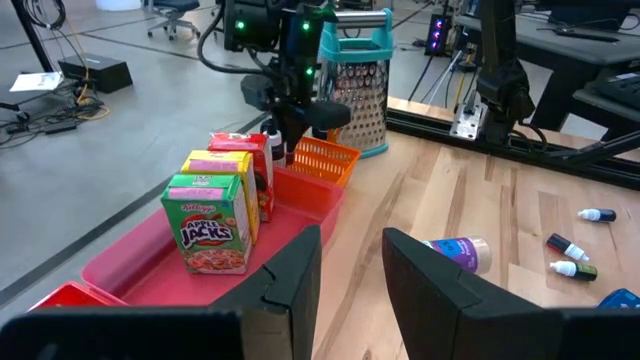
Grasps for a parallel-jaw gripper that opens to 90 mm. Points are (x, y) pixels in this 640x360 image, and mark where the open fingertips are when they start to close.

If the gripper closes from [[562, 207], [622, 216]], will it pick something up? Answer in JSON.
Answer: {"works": false, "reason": "slips"}

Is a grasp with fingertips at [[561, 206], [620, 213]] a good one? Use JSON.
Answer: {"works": false, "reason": "misses"}

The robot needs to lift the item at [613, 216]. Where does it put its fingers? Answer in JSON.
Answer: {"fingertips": [[564, 212], [627, 222]]}

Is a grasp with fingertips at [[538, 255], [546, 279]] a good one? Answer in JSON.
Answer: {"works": false, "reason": "misses"}

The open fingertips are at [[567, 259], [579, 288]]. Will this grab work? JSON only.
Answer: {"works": true}

